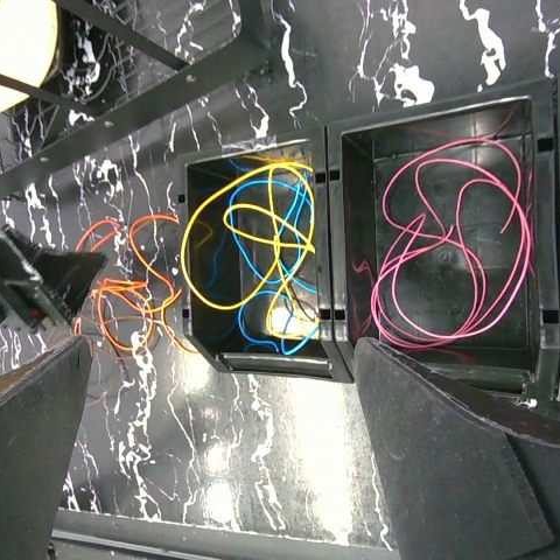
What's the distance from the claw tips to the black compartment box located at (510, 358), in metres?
0.233 metres in a straight line.
